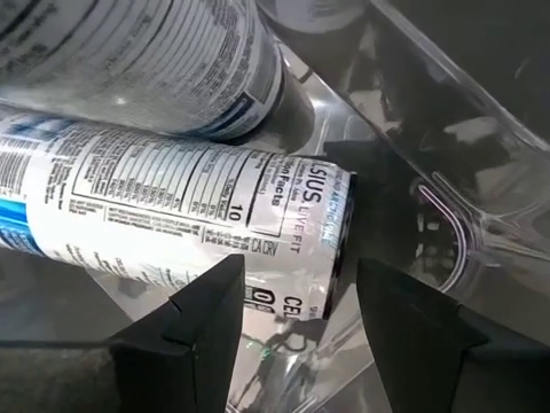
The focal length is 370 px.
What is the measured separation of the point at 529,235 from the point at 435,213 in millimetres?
36

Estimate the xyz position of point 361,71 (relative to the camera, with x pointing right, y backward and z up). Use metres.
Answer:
(0.035, -0.152, 0.055)

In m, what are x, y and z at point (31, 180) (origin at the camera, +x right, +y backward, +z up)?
(-0.082, -0.123, 0.009)

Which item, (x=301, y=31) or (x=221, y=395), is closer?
(x=221, y=395)

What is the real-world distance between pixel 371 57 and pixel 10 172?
0.141 m

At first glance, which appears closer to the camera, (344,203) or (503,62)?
(344,203)

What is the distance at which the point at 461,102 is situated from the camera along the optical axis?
0.478 ft

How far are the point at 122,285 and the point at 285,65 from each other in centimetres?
13.1

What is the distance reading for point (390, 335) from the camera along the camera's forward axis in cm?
8.4

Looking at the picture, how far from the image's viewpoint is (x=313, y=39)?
0.155m

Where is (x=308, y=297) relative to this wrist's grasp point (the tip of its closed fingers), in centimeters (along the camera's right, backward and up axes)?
(0.2, -0.1, -0.7)

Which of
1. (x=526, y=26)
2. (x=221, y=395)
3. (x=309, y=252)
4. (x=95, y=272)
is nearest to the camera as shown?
(x=221, y=395)

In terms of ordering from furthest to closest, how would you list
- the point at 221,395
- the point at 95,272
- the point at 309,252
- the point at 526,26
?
the point at 95,272 → the point at 526,26 → the point at 309,252 → the point at 221,395

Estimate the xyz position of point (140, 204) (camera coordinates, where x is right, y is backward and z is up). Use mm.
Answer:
(-42, -115, 0)

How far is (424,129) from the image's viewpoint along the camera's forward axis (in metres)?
0.149

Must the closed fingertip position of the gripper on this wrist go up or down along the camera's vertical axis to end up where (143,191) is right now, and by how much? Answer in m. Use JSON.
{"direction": "up", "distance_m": 0.025}

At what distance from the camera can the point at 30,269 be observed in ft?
0.647

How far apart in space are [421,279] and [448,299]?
82 mm

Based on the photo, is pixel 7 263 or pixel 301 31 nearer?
pixel 301 31

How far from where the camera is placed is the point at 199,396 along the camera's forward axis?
6.2 cm

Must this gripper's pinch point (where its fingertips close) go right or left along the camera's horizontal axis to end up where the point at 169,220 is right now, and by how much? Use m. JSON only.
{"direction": "left", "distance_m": 0.041}

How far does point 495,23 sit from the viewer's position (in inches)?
5.54

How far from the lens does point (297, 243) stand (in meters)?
0.108

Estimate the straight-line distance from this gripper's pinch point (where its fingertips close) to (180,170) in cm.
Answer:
5.0

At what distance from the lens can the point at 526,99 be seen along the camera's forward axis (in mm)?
141

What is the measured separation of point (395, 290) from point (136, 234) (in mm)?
79

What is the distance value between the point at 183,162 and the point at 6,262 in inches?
5.98
